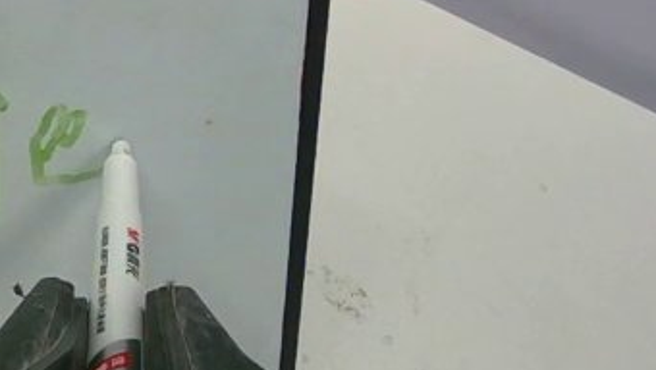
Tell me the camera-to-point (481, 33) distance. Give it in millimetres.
504
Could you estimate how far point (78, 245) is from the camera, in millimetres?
193
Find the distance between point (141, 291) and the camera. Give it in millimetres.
140
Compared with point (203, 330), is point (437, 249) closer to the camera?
No.
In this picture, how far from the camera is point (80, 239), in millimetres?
193
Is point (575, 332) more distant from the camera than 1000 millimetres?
No.
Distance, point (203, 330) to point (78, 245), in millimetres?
92
